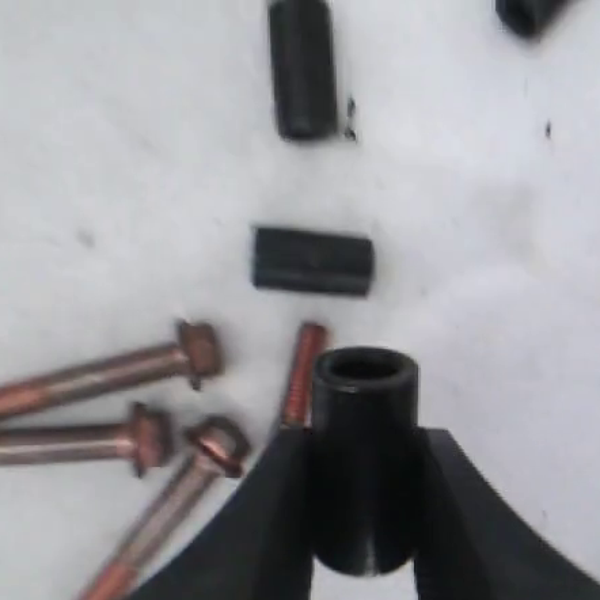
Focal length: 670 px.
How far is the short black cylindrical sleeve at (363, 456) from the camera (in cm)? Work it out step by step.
Actual size ≈ 3.7 cm
Edges: (363, 346), (363, 574)
Size in pixels = 574 - 346 = 228 px
Distance from the camera = focal length * actual size / size in pixels = 670 * 3.7 / 228 = 10.9 cm
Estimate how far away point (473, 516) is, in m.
0.09
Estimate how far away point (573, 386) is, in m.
0.22
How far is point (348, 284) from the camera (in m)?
0.19
